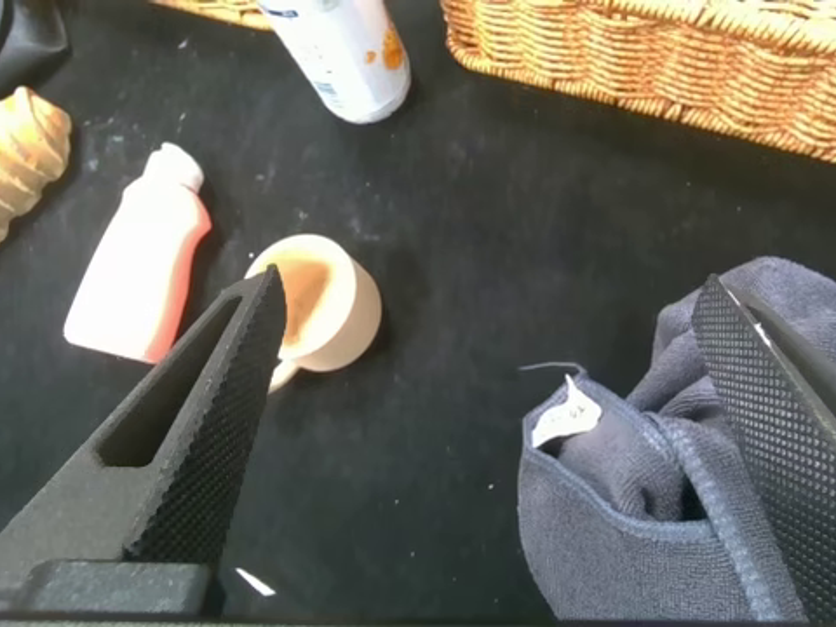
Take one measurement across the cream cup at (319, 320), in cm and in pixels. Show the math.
Physical size ~ 6.1 cm
Edge pixels: (302, 235), (330, 370)
Size in the image = sqrt((330 - 302)**2 + (370 - 235)**2) = 138 px
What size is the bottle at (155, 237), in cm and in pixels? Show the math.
Physical size ~ 11.2 cm
Edge pixels: (111, 353), (188, 155)
Size in the image = sqrt((188 - 111)**2 + (353 - 155)**2) = 212 px
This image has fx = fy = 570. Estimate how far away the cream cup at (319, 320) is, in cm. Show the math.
Distance from the camera = focal length * physical size / size in the image = 570 * 6.1 / 138 = 25.2 cm
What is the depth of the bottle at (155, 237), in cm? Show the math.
Distance from the camera = focal length * physical size / size in the image = 570 * 11.2 / 212 = 30.1 cm
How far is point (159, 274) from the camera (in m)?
0.282
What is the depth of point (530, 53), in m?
0.263
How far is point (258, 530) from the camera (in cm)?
25.7
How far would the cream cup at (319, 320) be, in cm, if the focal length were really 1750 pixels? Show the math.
Distance from the camera = focal length * physical size / size in the image = 1750 * 6.1 / 138 = 77.4 cm
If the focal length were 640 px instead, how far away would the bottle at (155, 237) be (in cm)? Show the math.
Distance from the camera = focal length * physical size / size in the image = 640 * 11.2 / 212 = 33.8 cm
